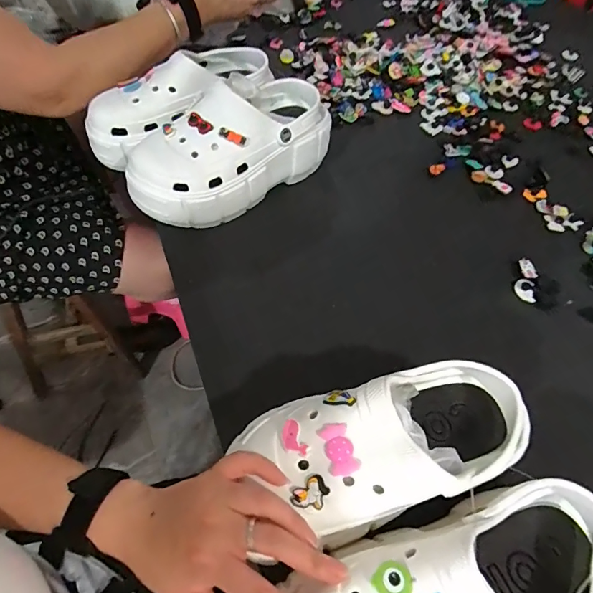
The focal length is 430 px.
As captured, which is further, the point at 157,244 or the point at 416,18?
the point at 416,18

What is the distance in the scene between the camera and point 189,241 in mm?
520

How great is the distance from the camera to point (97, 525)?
28.8cm

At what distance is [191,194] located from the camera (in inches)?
19.07

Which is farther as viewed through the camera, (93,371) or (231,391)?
(93,371)

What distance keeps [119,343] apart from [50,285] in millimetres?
436

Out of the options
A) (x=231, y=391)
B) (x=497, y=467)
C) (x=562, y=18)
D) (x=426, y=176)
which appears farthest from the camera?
(x=562, y=18)

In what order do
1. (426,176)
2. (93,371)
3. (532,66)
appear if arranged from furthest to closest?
(93,371) > (532,66) > (426,176)

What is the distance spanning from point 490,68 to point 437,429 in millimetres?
702

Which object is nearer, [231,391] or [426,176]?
[231,391]

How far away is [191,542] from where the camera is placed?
0.849 feet

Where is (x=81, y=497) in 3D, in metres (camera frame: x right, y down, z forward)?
(-0.159, 0.148, 0.296)

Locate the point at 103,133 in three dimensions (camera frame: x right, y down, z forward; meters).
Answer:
(-0.246, -0.206, 0.528)

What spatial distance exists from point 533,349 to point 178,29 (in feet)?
2.020

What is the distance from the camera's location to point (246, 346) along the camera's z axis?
44.5 centimetres

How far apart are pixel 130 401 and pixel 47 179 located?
66.6 cm

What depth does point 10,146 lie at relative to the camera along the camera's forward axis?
0.640 meters

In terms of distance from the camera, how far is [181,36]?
2.001 ft

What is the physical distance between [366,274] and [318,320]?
0.271 feet

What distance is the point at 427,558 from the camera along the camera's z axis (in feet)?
0.842

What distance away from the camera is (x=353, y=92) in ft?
2.371

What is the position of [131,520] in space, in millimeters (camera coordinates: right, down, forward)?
(-119, 160, 291)

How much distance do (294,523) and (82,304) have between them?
1008 mm
